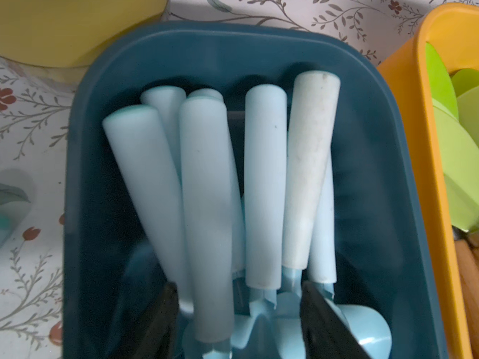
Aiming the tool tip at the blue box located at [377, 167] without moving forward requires 9 centimetres right and 2 centimetres up.
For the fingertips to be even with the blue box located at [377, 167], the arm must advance 7 centimetres.
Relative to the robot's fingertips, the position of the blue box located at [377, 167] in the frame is higher.
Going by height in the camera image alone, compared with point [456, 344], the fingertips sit higher.
